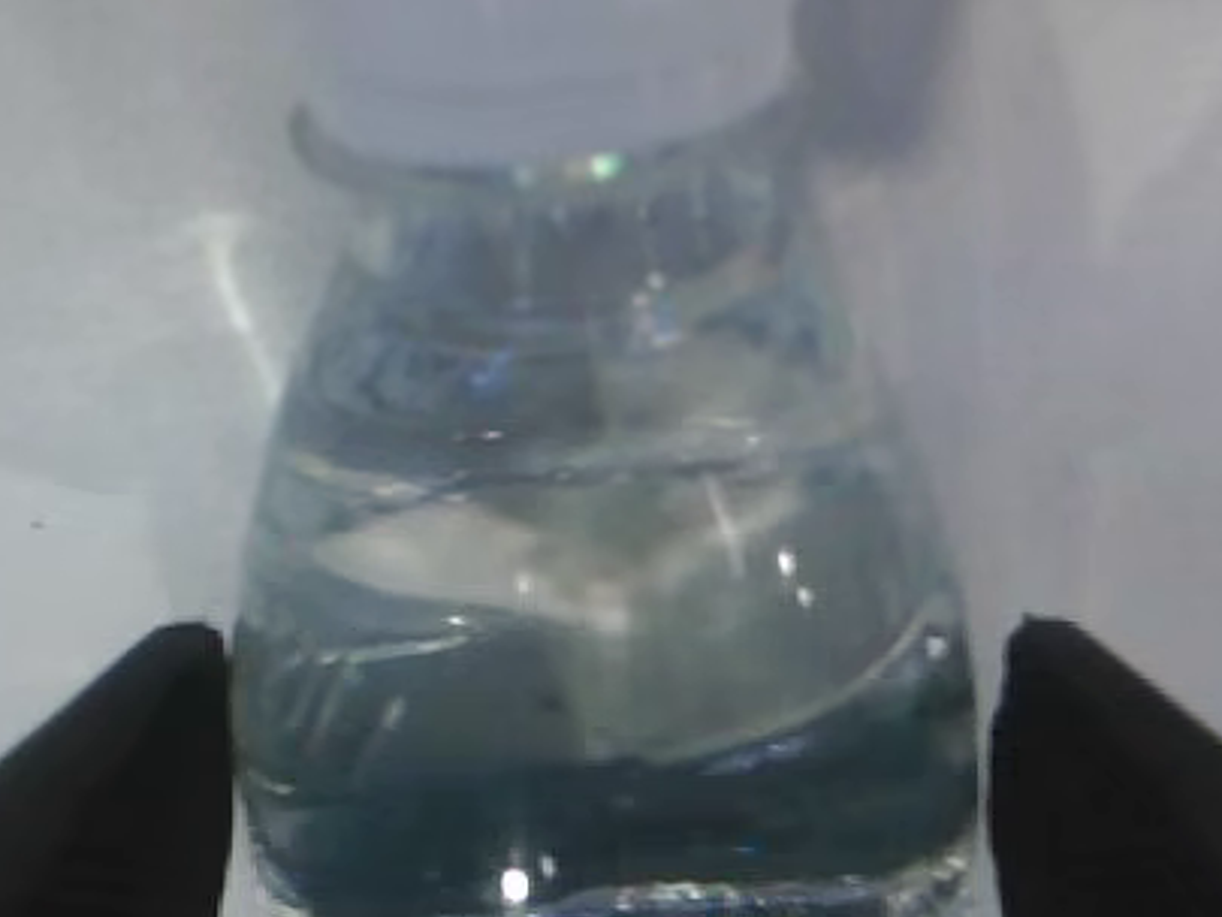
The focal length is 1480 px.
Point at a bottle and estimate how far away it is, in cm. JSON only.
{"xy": [607, 683], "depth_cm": 11.1}
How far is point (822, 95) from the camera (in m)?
0.123
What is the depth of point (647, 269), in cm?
12.3
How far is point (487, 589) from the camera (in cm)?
11.5
